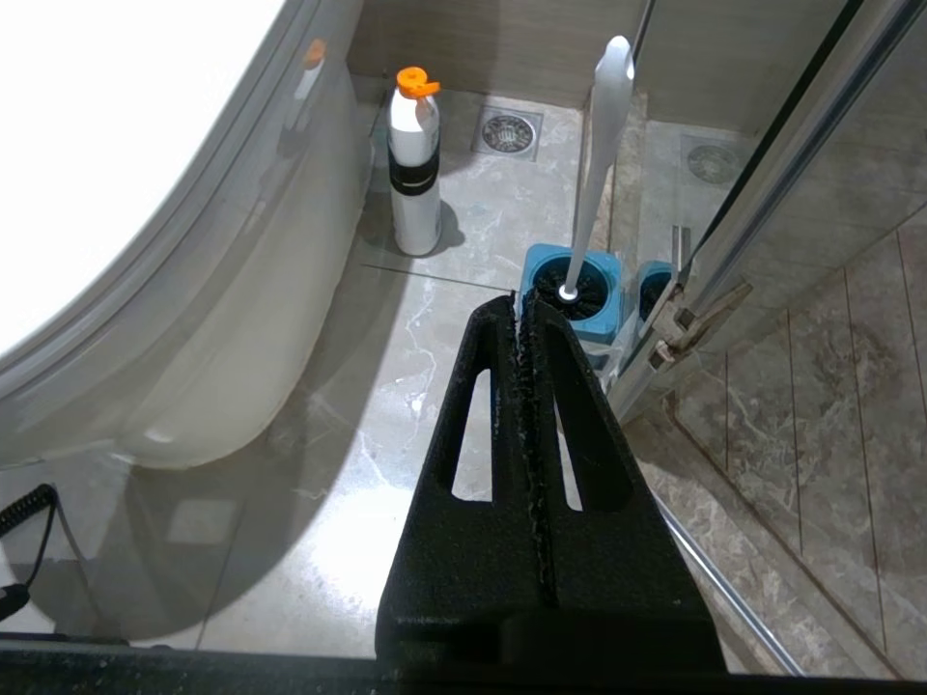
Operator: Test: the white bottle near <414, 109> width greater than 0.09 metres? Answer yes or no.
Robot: no
